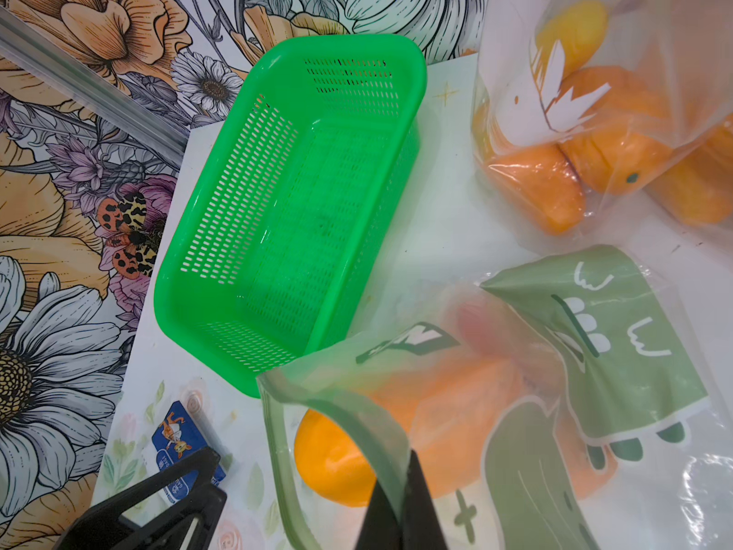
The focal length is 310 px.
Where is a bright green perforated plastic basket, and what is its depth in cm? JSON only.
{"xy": [267, 264], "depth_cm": 43.2}
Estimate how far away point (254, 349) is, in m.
0.35
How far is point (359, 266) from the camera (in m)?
0.33
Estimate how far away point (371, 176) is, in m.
0.40
